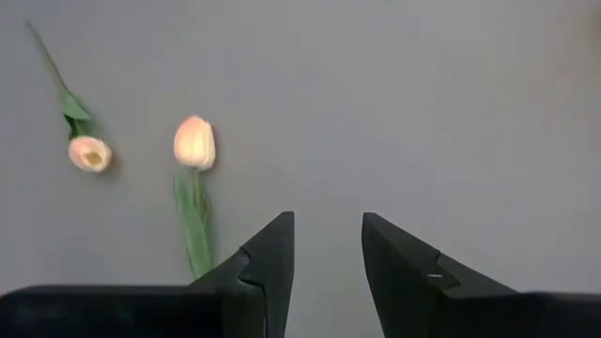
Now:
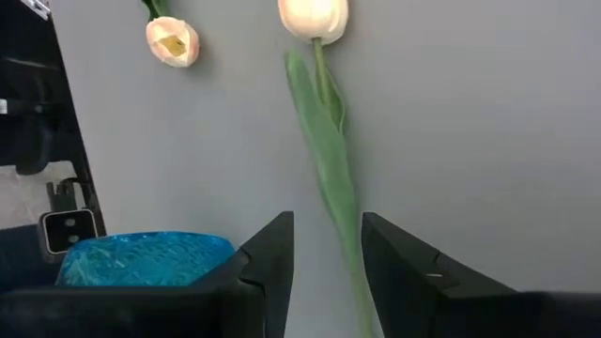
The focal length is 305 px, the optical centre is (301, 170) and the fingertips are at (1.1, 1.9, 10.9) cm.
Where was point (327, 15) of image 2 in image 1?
[202, 154]
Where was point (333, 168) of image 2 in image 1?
[197, 246]
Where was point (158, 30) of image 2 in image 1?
[84, 147]
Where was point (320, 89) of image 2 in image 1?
[195, 198]
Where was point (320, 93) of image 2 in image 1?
[194, 201]
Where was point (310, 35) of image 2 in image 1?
[191, 165]
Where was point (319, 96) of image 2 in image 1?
[193, 202]
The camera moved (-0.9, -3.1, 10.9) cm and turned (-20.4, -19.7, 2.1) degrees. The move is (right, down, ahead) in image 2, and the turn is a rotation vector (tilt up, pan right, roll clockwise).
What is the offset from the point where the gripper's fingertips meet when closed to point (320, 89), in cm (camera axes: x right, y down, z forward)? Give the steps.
Match in image 1: (195, 198)
Lens distortion: small
With the camera's turn undone = (195, 198) rotated by (20.4, 19.7, -2.1) degrees = (302, 90)
Disparity in x = 302 - 320 = -18 px
Pixels from centre = 302 - 301 = 1 px
Depth = (focal length · move right - pixels from centre · move ahead) / disparity = (305 · (-0.9) - 1 · 10.9) / (-18) = (-274.5 - 10.9) / (-18) = -285.4 / (-18) = 15.9 cm
Right of the camera = (x - centre x) · depth / focal length = (320 - 301) · 15.9 / 305 = 1.0 cm
Down from the camera = (y - centre y) · depth / focal length = (89 - 170) · 15.9 / 305 = -4.2 cm
From the fingertips = (right, down, depth) - fingertips = (1.0, -4.2, 15.9) - (1.1, 1.9, 10.9) = (-0.1, -6.1, 5.0) cm
Would the fingertips close on that exact spot? no
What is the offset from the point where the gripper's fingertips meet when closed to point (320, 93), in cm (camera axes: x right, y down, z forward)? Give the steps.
Match in image 1: (194, 201)
Lens distortion: small
With the camera's turn undone = (194, 201) rotated by (20.4, 19.7, -2.1) degrees = (302, 93)
Disparity in x = 302 - 320 = -18 px
Pixels from centre = 302 - 301 = 1 px
Depth = (focal length · move right - pixels from centre · move ahead) / disparity = (305 · (-0.9) - 1 · 10.9) / (-18) = (-274.5 - 10.9) / (-18) = -285.4 / (-18) = 15.9 cm
Right of the camera = (x - centre x) · depth / focal length = (320 - 301) · 15.9 / 305 = 1.0 cm
Down from the camera = (y - centre y) · depth / focal length = (93 - 170) · 15.9 / 305 = -4.0 cm
From the fingertips = (right, down, depth) - fingertips = (1.0, -4.0, 15.9) - (1.1, 1.9, 10.9) = (-0.1, -5.9, 5.0) cm
Would the fingertips close on that exact spot? no
